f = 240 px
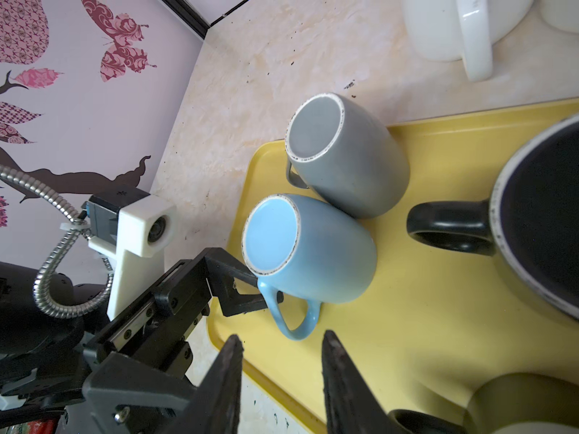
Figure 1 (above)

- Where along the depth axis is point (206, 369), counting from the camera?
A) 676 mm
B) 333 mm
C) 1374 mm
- B) 333 mm
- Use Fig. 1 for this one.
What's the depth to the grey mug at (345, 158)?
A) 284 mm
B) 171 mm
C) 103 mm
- B) 171 mm
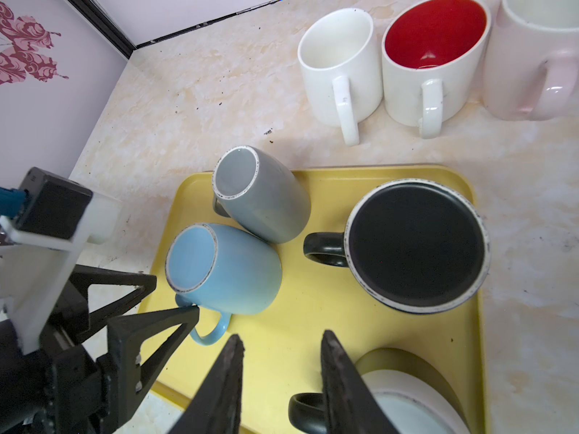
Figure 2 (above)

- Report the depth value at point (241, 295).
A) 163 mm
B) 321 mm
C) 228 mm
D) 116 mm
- C) 228 mm
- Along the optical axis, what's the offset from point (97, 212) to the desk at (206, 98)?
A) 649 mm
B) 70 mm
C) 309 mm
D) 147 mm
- C) 309 mm
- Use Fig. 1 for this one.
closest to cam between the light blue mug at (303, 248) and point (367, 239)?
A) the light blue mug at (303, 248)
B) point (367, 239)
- A) the light blue mug at (303, 248)
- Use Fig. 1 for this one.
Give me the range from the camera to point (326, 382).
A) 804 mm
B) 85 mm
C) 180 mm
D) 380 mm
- B) 85 mm
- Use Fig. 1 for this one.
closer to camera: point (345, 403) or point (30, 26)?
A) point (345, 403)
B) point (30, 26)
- A) point (345, 403)
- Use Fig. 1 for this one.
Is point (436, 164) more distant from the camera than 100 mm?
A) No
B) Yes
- B) Yes
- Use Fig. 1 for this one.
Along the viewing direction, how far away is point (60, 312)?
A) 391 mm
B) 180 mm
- B) 180 mm
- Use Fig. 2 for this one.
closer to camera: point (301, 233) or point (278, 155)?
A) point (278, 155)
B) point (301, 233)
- B) point (301, 233)
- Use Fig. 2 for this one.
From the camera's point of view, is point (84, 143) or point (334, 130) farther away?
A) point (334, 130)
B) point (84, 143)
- B) point (84, 143)
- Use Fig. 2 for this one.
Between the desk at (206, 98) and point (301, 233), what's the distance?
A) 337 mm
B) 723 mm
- A) 337 mm
